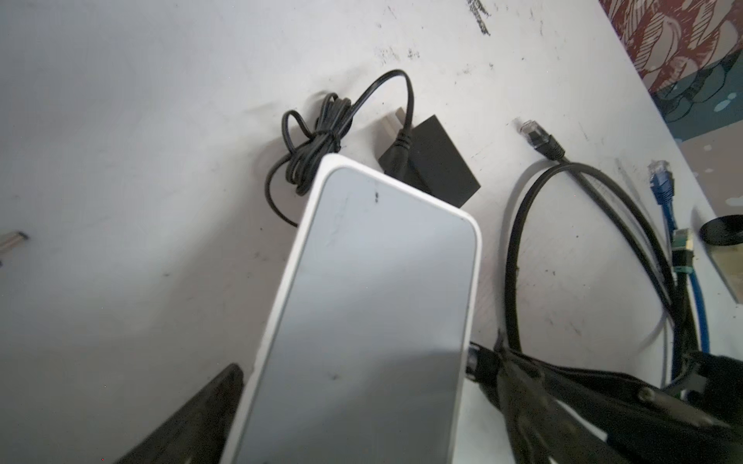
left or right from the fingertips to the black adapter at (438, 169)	right
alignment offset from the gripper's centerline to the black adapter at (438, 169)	0.039 m right / 0.050 m up
